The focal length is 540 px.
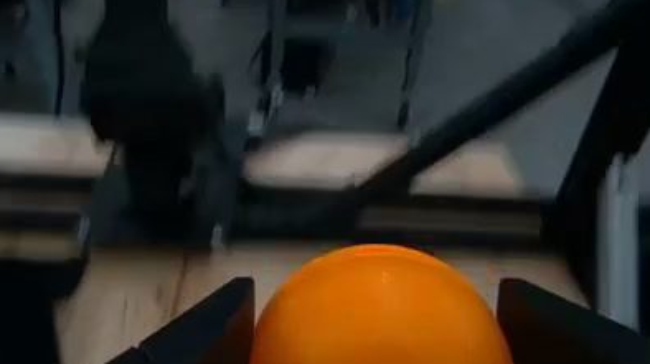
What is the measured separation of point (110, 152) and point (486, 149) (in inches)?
16.57

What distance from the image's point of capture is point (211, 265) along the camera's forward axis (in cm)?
43.8

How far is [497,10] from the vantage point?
154.52 inches

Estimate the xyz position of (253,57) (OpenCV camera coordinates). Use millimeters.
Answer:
(-399, -692, 3017)

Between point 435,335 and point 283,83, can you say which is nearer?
point 435,335

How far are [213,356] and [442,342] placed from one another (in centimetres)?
3.8

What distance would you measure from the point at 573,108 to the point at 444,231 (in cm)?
251.5

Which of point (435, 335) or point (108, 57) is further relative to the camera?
point (108, 57)

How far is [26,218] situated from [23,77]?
7.820 feet

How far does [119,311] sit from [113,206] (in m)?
0.102

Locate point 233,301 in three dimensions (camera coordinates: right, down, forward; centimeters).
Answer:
(-1.6, 2.1, 9.1)

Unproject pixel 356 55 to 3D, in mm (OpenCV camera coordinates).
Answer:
(178, -700, 3011)

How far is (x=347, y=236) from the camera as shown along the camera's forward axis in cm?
47.3

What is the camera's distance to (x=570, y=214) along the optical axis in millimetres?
464

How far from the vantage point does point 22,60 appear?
2.489 m

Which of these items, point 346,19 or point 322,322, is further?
point 346,19

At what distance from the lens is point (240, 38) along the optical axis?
10.524 ft

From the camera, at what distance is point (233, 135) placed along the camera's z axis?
1.820ft

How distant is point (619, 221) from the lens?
16.40 inches

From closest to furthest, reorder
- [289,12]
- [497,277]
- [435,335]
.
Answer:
1. [435,335]
2. [497,277]
3. [289,12]

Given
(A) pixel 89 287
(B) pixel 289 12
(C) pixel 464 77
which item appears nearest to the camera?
(A) pixel 89 287

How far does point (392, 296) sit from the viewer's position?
0.301 ft

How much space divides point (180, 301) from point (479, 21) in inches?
146.17
